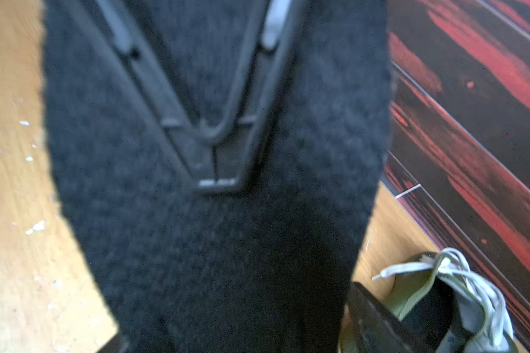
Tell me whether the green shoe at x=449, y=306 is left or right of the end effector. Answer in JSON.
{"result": "right"}
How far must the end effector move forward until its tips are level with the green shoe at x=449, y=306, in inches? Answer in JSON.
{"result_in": 5.0}
